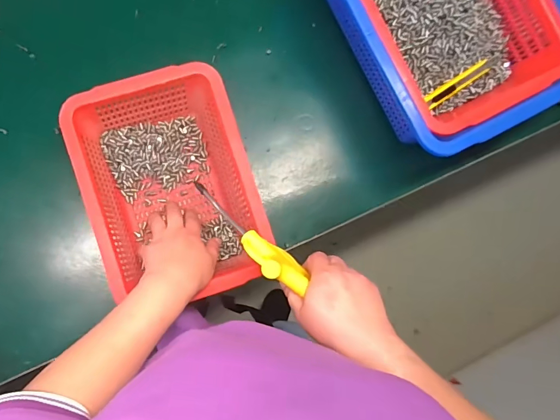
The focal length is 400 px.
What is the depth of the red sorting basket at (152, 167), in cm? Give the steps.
Edges: (133, 76), (202, 298)
Real span ≈ 29.5 cm
Span in the image = √((202 - 133)² + (298 - 76)²) = 232 px
Depth = focal length × real span / span in the image = 400 × 29.5 / 232 = 50.9 cm
